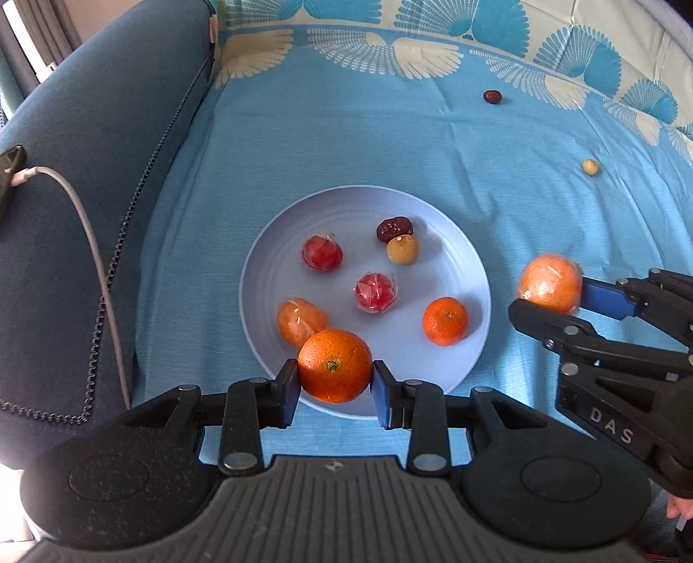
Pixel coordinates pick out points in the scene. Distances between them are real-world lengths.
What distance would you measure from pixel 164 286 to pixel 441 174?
29.8 cm

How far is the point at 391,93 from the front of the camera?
38.2cm

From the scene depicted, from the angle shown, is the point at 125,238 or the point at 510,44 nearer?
the point at 125,238

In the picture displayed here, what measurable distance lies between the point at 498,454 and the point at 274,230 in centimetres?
23.8

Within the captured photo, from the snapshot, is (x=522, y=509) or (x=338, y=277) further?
(x=338, y=277)

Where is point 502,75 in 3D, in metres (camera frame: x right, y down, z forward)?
(0.291, -0.378, 0.421)

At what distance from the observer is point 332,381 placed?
0.135 m

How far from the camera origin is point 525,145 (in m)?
0.352

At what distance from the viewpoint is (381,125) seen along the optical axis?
354mm

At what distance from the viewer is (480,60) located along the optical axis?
43.0 centimetres

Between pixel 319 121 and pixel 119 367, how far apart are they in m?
0.334

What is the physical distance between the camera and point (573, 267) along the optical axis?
5.39 inches

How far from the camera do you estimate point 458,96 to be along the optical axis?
1.268 feet

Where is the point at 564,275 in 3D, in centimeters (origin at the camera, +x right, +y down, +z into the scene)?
(11.5, -0.7, 13.5)

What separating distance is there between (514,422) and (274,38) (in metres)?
0.601

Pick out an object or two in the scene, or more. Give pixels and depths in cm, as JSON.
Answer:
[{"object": "blue sofa armrest", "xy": [87, 182], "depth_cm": 18.8}, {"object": "loose longan", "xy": [590, 167], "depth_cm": 33.0}, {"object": "loose red date", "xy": [492, 96], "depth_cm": 37.5}, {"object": "pale blue plate", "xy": [260, 277], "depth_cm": 24.9}, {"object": "mandarin", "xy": [445, 321], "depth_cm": 22.8}]

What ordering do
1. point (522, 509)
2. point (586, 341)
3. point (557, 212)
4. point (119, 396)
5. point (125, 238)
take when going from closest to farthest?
1. point (522, 509)
2. point (586, 341)
3. point (119, 396)
4. point (125, 238)
5. point (557, 212)

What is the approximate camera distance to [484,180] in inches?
12.73
